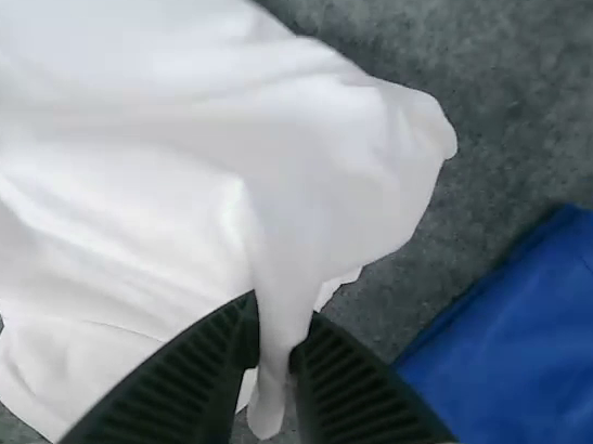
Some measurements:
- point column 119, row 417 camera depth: 8.6 centimeters
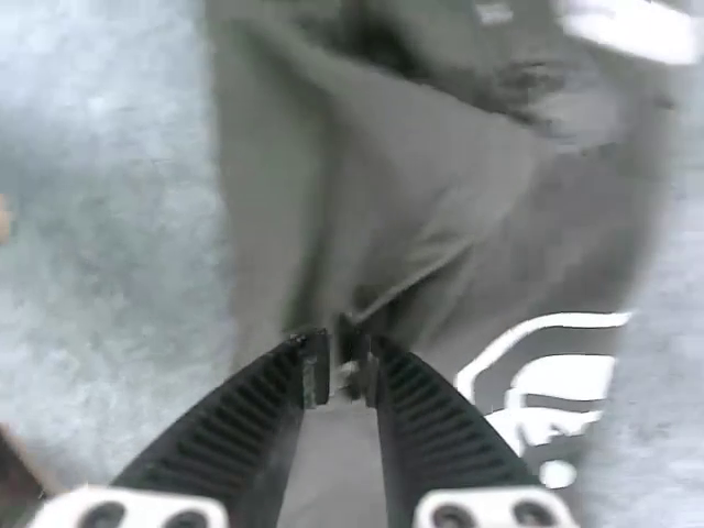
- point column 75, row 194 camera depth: 16.4 centimeters
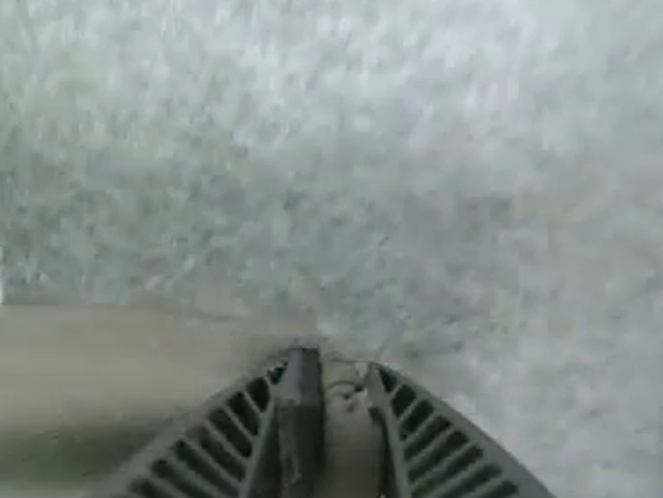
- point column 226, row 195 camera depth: 31.5 centimeters
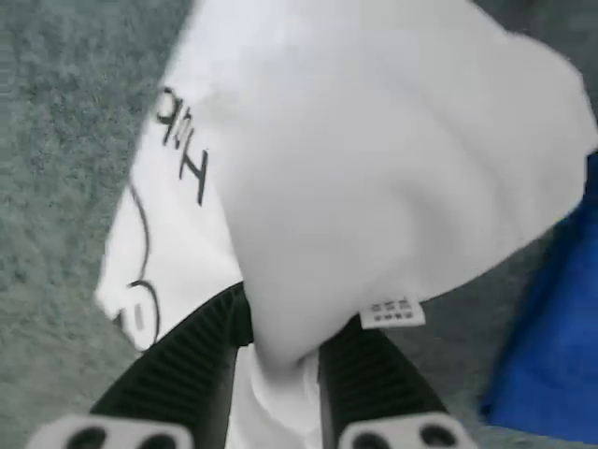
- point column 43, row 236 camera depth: 19.8 centimeters
